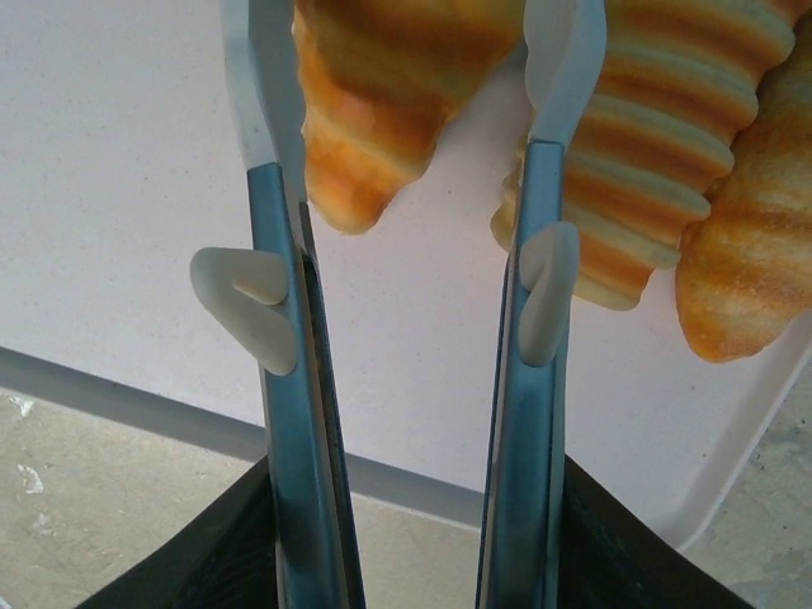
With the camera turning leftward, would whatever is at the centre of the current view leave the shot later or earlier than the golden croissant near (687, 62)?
later
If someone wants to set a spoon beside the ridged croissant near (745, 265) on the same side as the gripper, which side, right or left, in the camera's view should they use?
left
